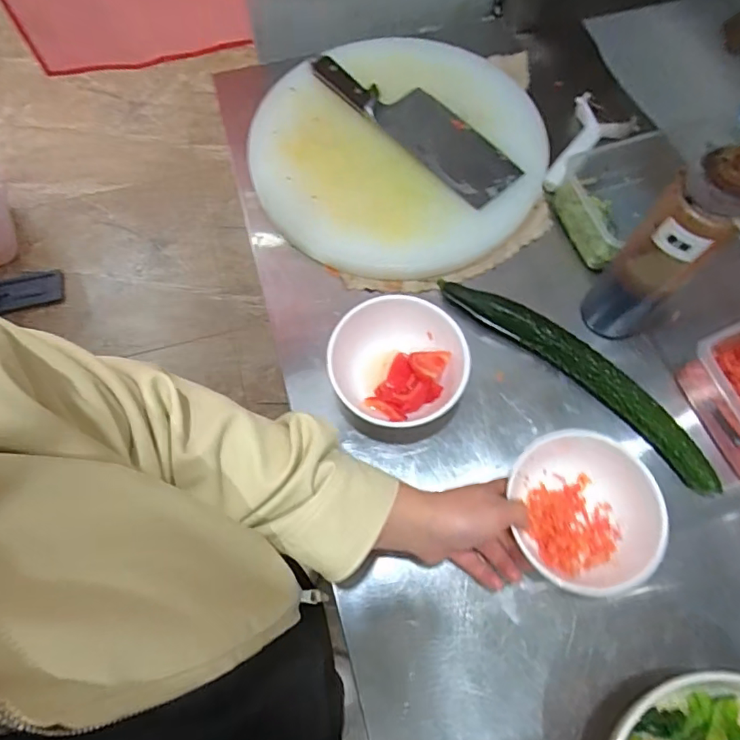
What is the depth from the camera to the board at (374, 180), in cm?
65.7
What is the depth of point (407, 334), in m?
0.493
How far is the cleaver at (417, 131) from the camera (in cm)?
65.1
